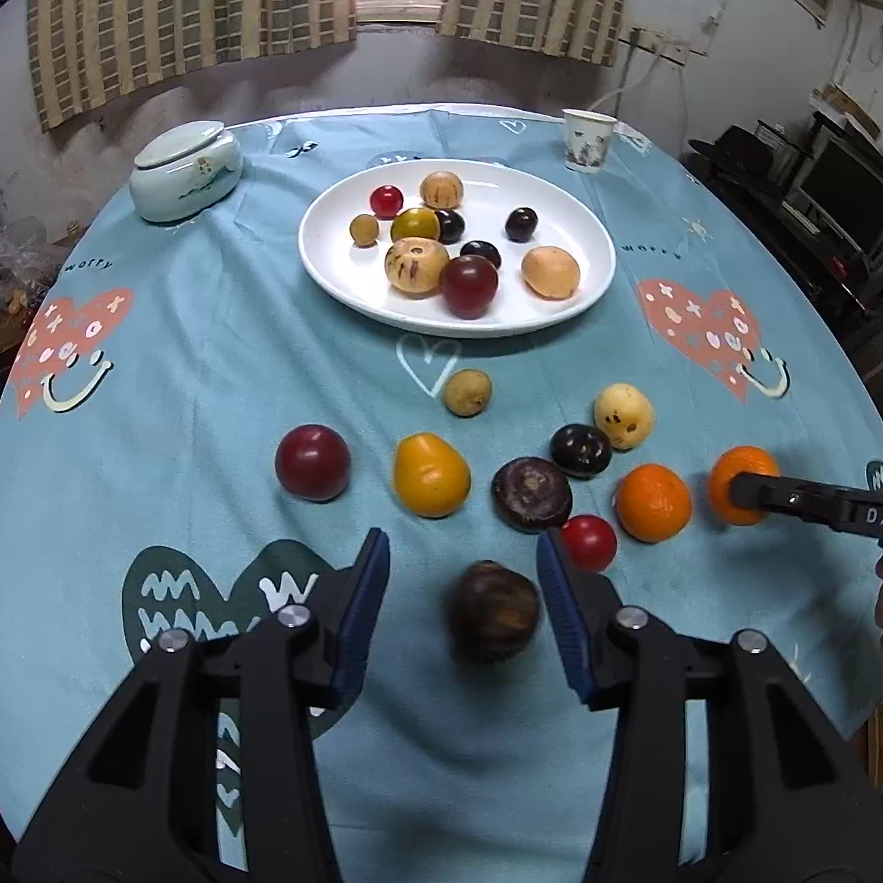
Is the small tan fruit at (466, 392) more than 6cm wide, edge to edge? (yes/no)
no
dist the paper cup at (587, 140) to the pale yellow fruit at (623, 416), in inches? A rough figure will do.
16in
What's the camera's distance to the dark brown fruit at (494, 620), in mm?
158mm
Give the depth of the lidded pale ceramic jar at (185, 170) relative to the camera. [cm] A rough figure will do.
28cm
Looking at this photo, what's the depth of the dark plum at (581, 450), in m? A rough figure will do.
0.22m
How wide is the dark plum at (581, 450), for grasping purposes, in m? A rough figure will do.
0.03m
